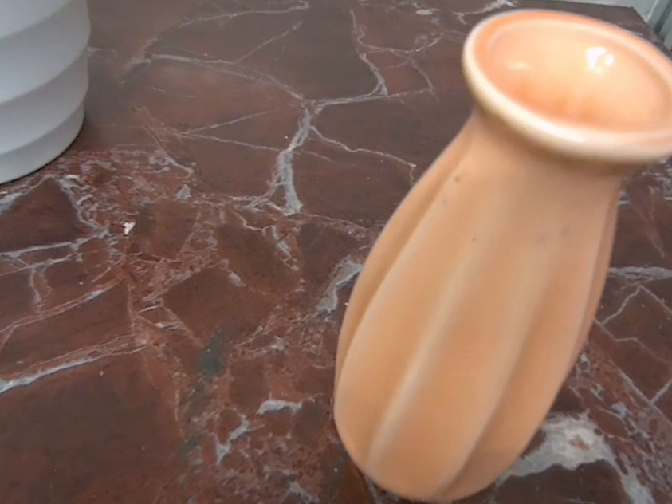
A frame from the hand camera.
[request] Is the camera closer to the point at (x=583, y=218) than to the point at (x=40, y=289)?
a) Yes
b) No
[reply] a) Yes
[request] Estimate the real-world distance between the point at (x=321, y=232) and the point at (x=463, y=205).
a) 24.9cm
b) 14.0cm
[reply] b) 14.0cm
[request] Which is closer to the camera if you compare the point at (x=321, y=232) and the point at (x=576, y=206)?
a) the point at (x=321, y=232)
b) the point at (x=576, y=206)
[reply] b) the point at (x=576, y=206)
